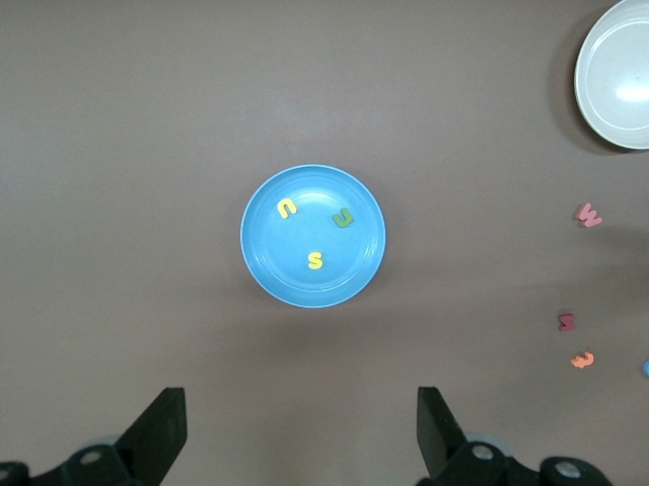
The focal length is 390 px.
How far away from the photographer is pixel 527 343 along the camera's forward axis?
0.590 m

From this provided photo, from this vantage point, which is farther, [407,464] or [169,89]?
[407,464]

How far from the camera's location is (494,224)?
56.2cm

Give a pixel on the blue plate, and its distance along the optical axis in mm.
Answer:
(266, 253), 551 mm

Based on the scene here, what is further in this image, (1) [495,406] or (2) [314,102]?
(1) [495,406]

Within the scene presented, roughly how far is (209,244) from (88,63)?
0.286 metres

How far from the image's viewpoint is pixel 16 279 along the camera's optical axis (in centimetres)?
55.9

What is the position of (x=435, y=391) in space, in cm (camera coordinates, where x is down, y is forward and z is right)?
(5.2, 14.2, 3.9)

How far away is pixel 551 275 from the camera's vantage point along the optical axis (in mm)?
575

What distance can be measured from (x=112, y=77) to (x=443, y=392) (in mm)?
652

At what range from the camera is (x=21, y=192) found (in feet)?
1.775

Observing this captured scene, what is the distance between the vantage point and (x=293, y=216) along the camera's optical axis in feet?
1.797

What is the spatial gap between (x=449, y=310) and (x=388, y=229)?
0.152 metres

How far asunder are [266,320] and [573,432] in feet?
1.687

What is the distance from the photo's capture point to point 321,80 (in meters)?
0.527

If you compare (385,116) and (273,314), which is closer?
(385,116)

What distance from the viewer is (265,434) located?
604 millimetres

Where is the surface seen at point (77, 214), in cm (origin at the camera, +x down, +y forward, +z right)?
(-4.7, 54.7, -35.1)
